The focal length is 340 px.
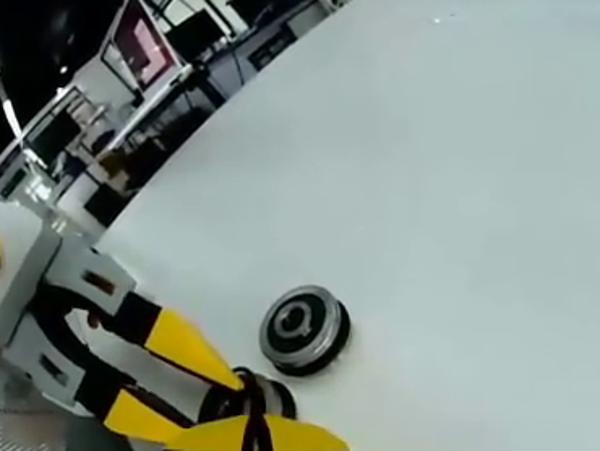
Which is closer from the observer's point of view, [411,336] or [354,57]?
[411,336]

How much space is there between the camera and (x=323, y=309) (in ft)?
0.490

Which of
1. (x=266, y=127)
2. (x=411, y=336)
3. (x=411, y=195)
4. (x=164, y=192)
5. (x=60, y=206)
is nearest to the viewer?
(x=411, y=336)

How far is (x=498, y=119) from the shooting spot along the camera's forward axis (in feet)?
0.650

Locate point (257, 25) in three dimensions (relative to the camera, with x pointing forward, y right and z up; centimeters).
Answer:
(205.3, -25.2, 138.1)

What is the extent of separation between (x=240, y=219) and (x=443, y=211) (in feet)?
0.562

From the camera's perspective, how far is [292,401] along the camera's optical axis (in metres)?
0.139

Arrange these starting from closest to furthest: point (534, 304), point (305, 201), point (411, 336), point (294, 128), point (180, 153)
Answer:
point (534, 304) < point (411, 336) < point (305, 201) < point (294, 128) < point (180, 153)

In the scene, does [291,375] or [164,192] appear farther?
[164,192]

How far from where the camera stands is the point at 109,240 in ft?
1.626

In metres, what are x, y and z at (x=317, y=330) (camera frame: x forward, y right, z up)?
(0.143, 0.008, -0.045)

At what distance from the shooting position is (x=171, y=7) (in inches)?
136.36

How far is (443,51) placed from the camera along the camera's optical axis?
12.47 inches

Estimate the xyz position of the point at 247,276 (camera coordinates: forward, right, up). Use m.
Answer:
(0.227, -0.035, -0.034)

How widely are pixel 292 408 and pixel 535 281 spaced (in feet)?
0.391

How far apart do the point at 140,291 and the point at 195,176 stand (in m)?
0.199

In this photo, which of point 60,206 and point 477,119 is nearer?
point 477,119

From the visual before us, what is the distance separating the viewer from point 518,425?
0.280 ft

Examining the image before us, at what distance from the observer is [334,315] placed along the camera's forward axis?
145mm

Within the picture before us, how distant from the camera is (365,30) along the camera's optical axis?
554mm

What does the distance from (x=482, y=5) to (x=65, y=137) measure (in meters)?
3.637

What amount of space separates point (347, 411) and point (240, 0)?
142.84 inches

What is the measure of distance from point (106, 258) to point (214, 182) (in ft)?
0.789
